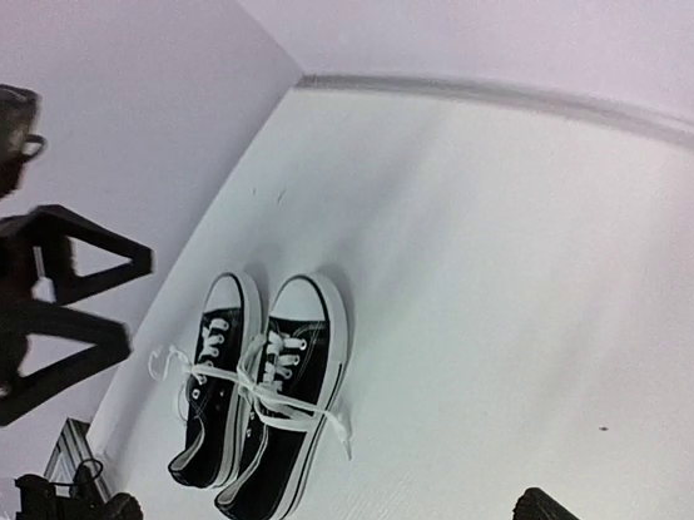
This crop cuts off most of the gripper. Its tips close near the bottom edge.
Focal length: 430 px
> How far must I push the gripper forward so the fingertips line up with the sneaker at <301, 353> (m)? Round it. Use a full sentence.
To be level with the sneaker at <301, 353>, the gripper must still advance 0.29 m.
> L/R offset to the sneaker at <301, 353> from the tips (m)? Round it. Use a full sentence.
The TCP must translate sideways to align with the sneaker at <301, 353>, by 0.03 m left.
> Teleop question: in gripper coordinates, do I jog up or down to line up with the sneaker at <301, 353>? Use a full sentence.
In the gripper's own frame, the vertical direction toward the sneaker at <301, 353> is down.
